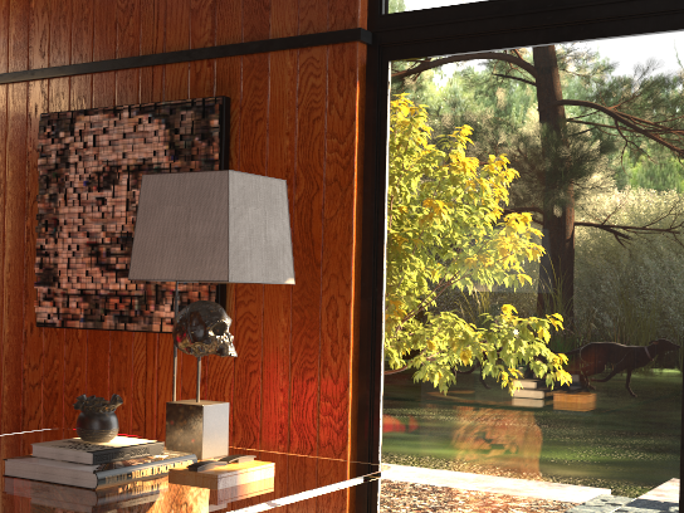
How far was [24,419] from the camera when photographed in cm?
453

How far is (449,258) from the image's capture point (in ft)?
12.3

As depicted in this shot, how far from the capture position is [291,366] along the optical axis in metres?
3.93

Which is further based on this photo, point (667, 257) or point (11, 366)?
point (11, 366)

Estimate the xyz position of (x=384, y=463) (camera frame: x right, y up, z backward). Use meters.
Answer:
(0.14, -0.71, -3.83)

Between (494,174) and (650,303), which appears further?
(494,174)

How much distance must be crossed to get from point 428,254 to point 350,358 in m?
0.44

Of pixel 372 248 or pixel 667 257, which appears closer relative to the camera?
pixel 667 257

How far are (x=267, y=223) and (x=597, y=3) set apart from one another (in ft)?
4.45

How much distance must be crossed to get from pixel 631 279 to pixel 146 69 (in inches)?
78.1

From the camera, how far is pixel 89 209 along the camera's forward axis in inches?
169

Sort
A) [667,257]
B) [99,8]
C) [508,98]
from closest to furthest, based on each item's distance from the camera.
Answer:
[667,257] < [508,98] < [99,8]

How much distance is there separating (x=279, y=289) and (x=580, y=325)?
1050 mm

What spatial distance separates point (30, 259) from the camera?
14.9ft

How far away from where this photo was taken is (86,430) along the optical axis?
2.55 meters

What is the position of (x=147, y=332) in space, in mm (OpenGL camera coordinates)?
(-736, -288, -4176)

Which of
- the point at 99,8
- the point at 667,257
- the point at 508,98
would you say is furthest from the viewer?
the point at 99,8

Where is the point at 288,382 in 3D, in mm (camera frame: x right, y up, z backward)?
(-189, -447, -3929)

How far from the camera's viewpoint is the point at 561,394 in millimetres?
3553

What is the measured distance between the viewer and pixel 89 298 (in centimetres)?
430

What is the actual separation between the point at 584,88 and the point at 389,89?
26.2 inches

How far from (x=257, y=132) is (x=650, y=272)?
1.45 metres

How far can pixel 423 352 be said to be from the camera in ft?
12.4
